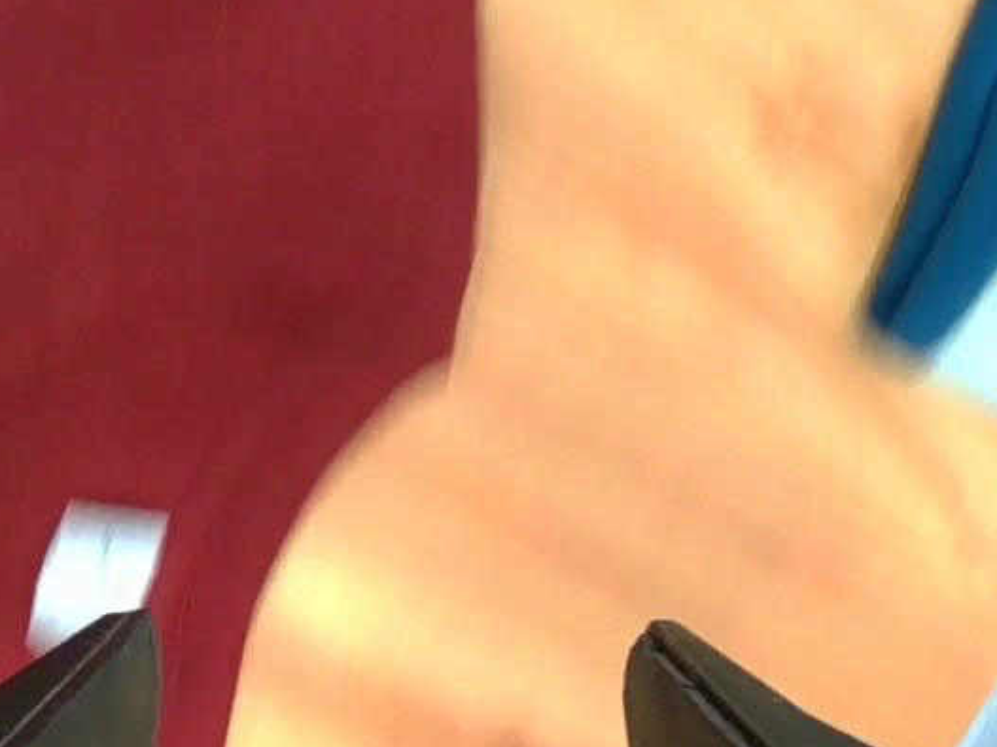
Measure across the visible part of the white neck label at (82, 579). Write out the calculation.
Physical size ≈ 2.3 cm
Edge pixels: (40, 571), (149, 593)
Size in pixels = √((149 - 40)² + (593 - 571)²) = 111 px
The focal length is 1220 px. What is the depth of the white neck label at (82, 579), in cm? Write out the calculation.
Distance = focal length × physical size / size in pixels = 1220 × 2.3 / 111 = 25.3 cm
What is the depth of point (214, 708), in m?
0.270
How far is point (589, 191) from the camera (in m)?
0.271
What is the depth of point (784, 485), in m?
0.317
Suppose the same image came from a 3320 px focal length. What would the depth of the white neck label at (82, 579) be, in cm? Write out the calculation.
Distance = focal length × physical size / size in pixels = 3320 × 2.3 / 111 = 68.8 cm
